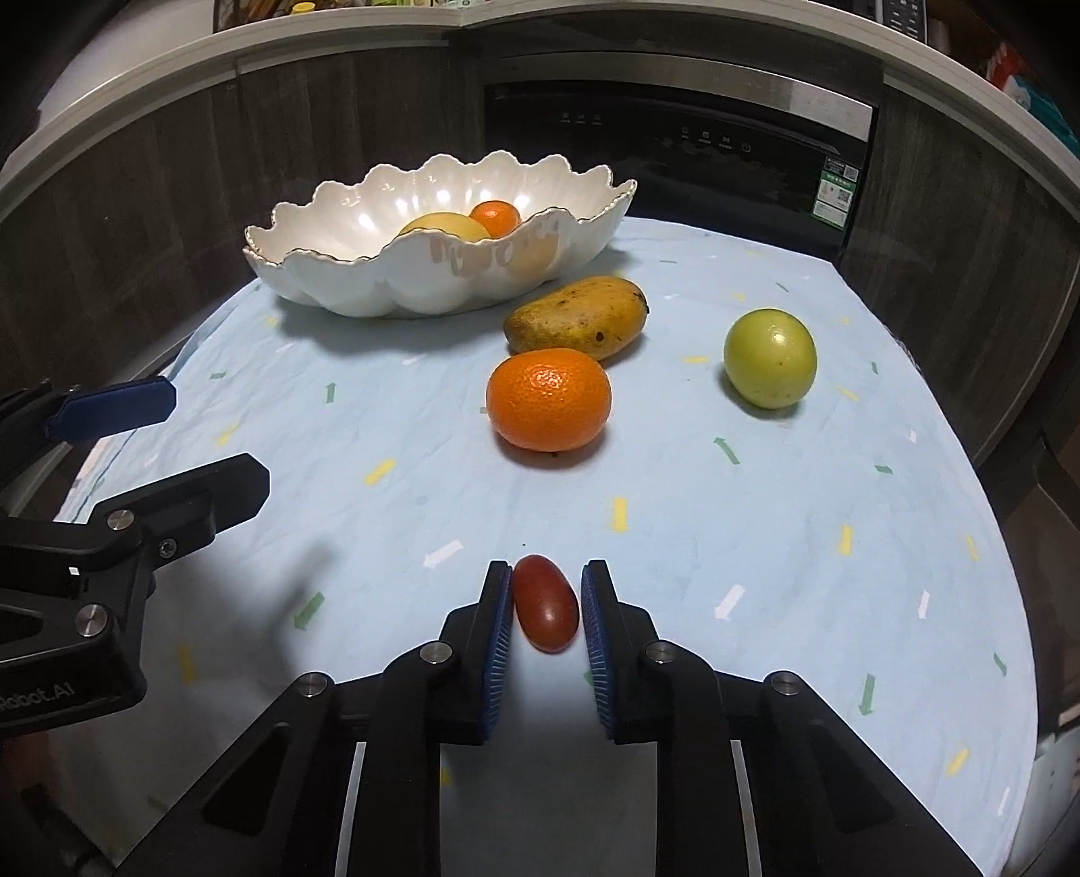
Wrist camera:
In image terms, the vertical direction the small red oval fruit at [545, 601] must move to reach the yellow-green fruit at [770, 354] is up.
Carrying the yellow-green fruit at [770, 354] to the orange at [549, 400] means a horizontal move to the left in the frame.
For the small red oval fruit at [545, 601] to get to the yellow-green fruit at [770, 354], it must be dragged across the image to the right.
